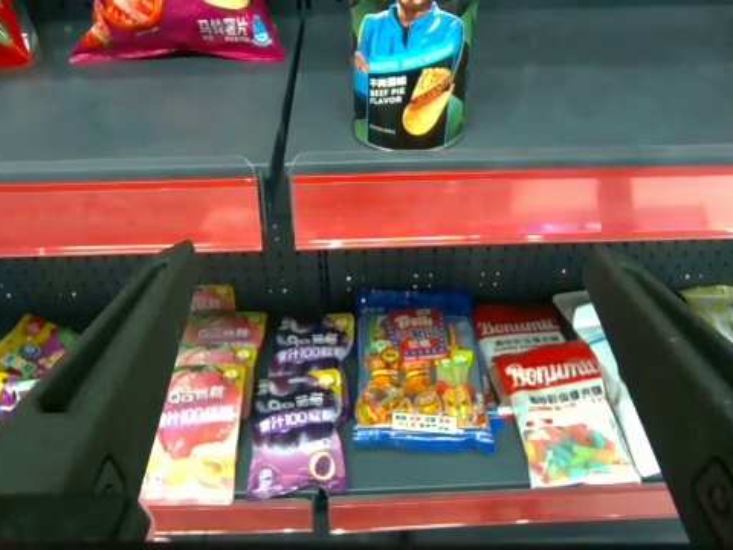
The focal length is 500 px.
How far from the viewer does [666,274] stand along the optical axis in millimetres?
763

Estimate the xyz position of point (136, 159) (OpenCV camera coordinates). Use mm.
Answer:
(-121, -61, 261)

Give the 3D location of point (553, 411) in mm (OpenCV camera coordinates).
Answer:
(218, 159, 583)

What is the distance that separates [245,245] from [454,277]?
1.617 feet

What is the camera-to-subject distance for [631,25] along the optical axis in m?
0.455

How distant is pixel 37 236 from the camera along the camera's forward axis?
10.50 inches

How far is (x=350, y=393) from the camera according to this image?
2.001 feet

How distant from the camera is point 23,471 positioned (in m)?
0.067

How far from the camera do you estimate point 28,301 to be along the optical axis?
0.737m

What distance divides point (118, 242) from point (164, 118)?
0.307 feet

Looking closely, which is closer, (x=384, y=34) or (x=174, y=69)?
(x=384, y=34)

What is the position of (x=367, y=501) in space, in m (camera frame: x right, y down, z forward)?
(0.001, 0.242, 0.530)

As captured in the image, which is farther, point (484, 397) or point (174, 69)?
point (484, 397)

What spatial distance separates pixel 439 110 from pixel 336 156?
0.058 meters

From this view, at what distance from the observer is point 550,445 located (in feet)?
1.866

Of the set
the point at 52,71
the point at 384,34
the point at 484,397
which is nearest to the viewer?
the point at 384,34

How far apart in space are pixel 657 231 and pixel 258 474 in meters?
0.448

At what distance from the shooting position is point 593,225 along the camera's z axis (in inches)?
10.66

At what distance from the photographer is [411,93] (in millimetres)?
252

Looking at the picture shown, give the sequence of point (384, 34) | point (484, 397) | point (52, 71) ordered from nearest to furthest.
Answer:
point (384, 34), point (52, 71), point (484, 397)

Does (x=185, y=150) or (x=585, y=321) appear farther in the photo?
(x=585, y=321)

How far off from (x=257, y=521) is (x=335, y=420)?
0.135m

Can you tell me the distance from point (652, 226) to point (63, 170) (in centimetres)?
31.5
